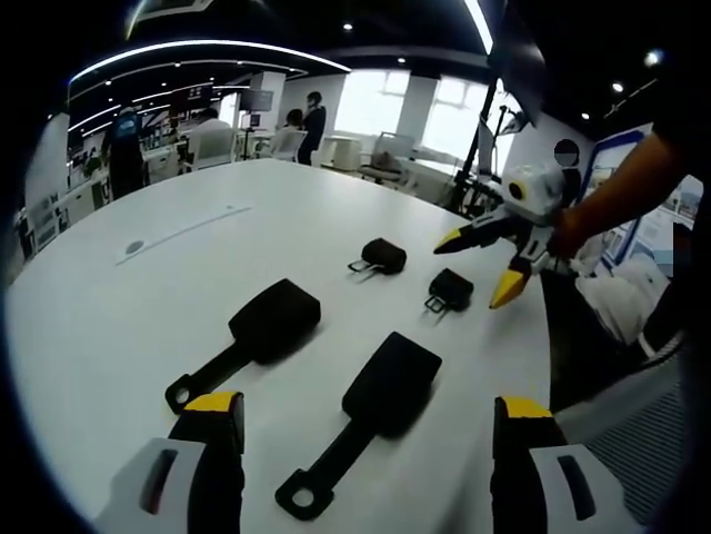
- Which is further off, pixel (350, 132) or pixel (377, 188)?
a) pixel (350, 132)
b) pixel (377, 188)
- a
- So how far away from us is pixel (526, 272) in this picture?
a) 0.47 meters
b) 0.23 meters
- b
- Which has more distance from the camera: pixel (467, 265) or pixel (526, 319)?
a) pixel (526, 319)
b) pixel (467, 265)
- b
